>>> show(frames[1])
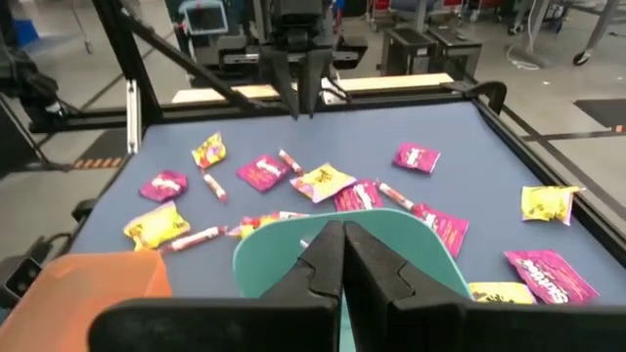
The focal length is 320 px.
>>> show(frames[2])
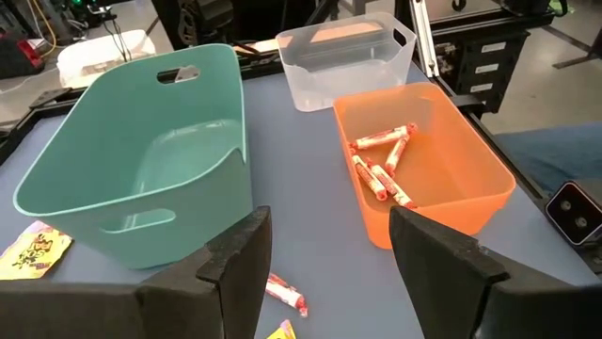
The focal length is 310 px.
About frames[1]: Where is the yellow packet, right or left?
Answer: Left.
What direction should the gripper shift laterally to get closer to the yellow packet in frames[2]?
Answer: Left.
